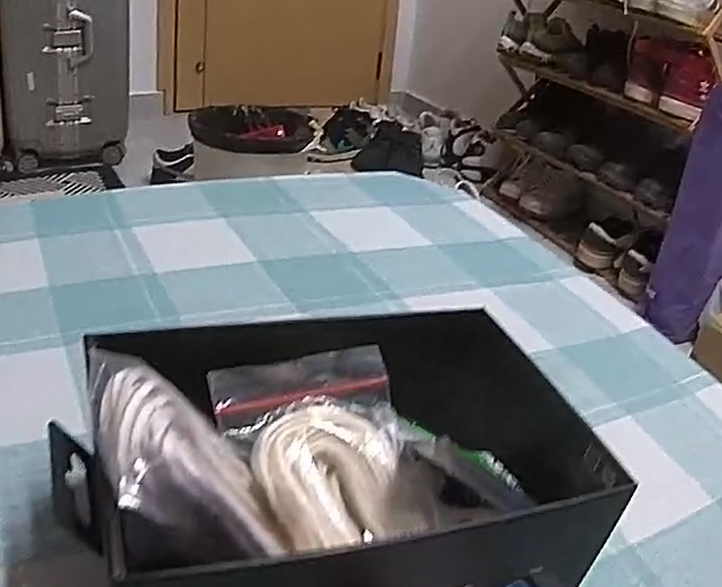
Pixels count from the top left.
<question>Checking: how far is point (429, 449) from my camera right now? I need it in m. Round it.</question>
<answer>The camera is 0.24 m from point (429, 449).</answer>
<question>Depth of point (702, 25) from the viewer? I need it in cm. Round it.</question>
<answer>I'd say 129 cm.</answer>
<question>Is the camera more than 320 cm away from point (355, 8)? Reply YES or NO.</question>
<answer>NO</answer>
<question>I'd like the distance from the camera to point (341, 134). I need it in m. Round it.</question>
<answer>Maybe 2.07 m.</answer>
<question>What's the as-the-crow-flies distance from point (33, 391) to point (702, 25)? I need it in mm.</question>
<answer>1480 mm or so.</answer>
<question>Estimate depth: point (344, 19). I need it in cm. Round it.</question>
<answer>Depth: 252 cm.</answer>
